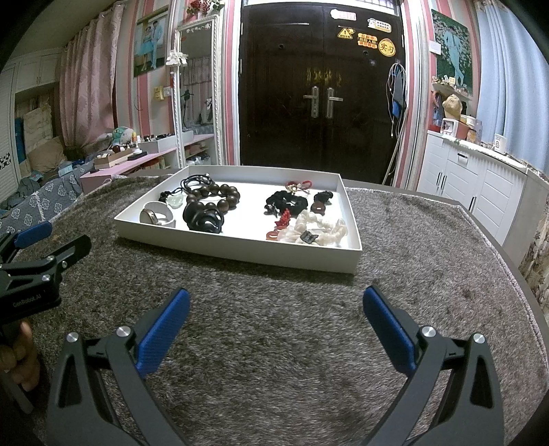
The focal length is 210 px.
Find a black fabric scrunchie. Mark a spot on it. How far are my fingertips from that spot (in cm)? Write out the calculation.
Where the fingertips would meet: pixel (276, 283), depth ≈ 12.9 cm
Black fabric scrunchie: pixel (281, 200), depth ≈ 32.6 cm
Ahead = object depth - fingertip depth = 32.6 - 12.9 = 19.7 cm
Right of the fingertips ≈ 0.9 cm
Down from the fingertips ≈ -7.5 cm
Distance = √(ahead² + right² + down²) = √(19.7² + 0.9² + (-7.5)²) = 21.1 cm
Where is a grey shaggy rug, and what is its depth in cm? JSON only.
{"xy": [277, 356], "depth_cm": 14.0}
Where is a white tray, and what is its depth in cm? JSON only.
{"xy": [246, 226], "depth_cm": 29.5}
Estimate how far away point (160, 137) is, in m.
1.430
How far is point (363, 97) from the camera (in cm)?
141.4
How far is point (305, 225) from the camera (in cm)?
25.9
